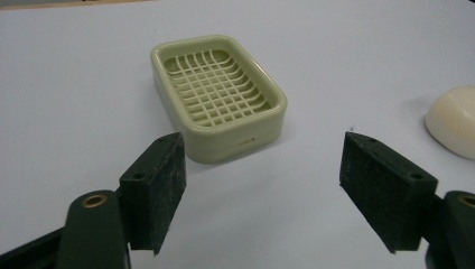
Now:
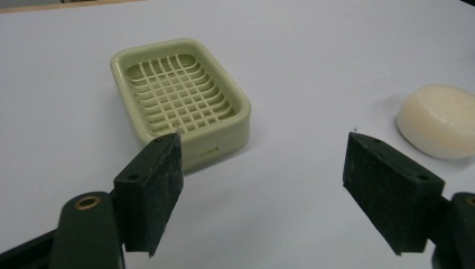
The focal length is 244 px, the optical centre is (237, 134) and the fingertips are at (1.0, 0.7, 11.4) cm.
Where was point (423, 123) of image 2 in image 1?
[455, 123]
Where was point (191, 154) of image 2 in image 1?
[228, 143]
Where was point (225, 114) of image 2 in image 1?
[260, 107]
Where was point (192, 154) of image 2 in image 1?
[229, 143]
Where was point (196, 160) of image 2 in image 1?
[233, 150]
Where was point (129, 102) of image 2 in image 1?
[170, 92]
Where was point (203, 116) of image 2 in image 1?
[239, 108]
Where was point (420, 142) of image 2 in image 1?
[451, 142]
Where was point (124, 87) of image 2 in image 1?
[165, 78]
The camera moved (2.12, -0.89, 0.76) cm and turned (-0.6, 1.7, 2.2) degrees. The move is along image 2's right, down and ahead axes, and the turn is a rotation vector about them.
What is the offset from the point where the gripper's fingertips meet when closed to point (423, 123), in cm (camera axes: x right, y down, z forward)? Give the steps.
Match in image 1: (455, 123)
Lens distortion: small
With the camera's turn undone = (455, 123) rotated by (0.6, -1.7, -2.2) degrees = (442, 113)
Parallax in x = 442 - 423 = 19 px
Pixels from centre = 442 - 237 = 205 px
Depth = (focal length * move right - pixels from centre * move ahead) / parallax = (244 * 2.12 - 205 * 0.76) / 19 = (517.28 - 155.8) / 19 = 361.48 / 19 = 19.0 cm
Right of the camera = (x - centre x) * depth / focal length = (423 - 237) * 19.0 / 244 = 14.5 cm
Down from the camera = (y - centre y) * depth / focal length = (123 - 134) * 19.0 / 244 = -0.9 cm
From the fingertips = (right, down, depth) - fingertips = (14.5, -0.9, 19.0) - (1.0, 0.7, 11.4) = (13.5, -1.6, 7.6) cm
Would closing now pinch that exact spot? no
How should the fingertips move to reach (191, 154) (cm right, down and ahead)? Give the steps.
Match in image 1: (228, 143)
Lens distortion: small
With the camera's turn undone = (228, 143) rotated by (0.6, -1.7, -2.2) degrees = (221, 141)
Parallax in x = 221 - 191 = 30 px
Pixels from centre = 221 - 237 = -16 px
Depth = (focal length * move right - pixels from centre * move ahead) / parallax = (244 * 2.12 - (-16) * 0.76) / 30 = (517.28 - (-12.16)) / 30 = 529.44 / 30 = 17.6 cm
Right of the camera = (x - centre x) * depth / focal length = (191 - 237) * 17.6 / 244 = -3.3 cm
Down from the camera = (y - centre y) * depth / focal length = (154 - 134) * 17.6 / 244 = 1.4 cm
From the fingertips = (right, down, depth) - fingertips = (-3.3, 1.4, 17.6) - (1.0, 0.7, 11.4) = (-4.3, 0.7, 6.2) cm
Would closing now pinch that exact spot? no
